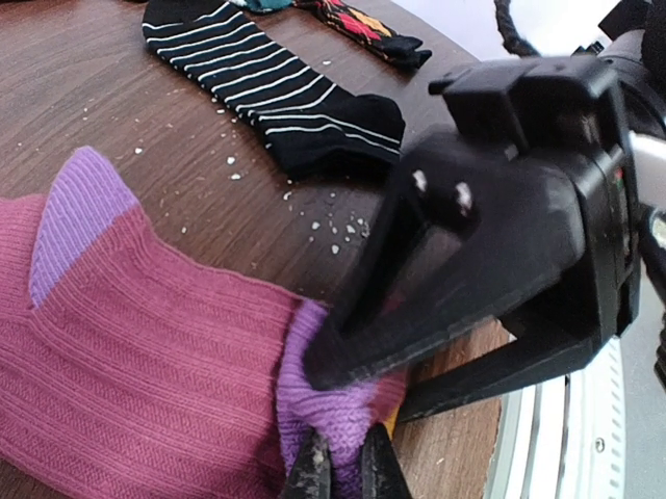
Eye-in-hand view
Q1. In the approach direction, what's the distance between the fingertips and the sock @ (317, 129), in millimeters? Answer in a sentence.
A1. The approach depth from the fingertips to the sock @ (317, 129) is about 118mm.

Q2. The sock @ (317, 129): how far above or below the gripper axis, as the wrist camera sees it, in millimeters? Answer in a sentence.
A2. Seen from the wrist camera, the sock @ (317, 129) sits off the gripper axis vertically, at 76mm up.

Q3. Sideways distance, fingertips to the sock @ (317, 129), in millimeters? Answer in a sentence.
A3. The lateral shift required before the jaws line up with the sock @ (317, 129) is 15mm left.

